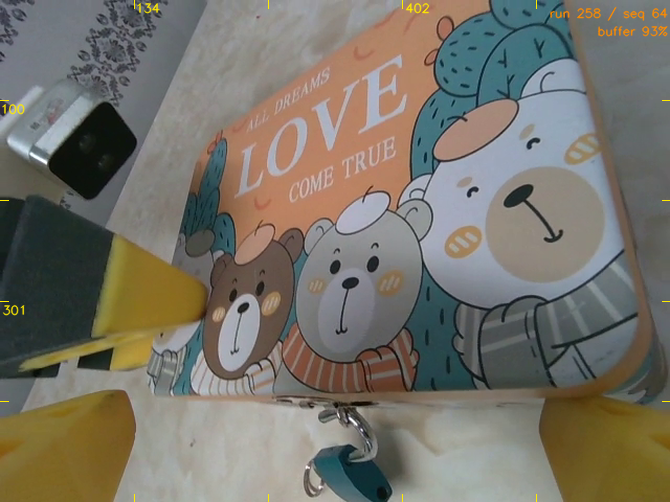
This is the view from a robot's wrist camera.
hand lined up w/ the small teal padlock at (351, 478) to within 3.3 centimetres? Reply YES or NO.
NO.
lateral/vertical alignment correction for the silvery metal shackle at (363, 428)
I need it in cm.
Right by 1.0 centimetres; down by 5.4 centimetres.
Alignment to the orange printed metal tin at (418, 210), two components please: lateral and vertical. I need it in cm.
Right by 2.1 centimetres; up by 3.7 centimetres.
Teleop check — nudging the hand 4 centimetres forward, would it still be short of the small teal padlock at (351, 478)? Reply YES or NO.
NO.
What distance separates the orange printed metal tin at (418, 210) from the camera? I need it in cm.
Approx. 10.5 centimetres.
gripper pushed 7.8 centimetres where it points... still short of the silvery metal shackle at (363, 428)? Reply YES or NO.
NO.
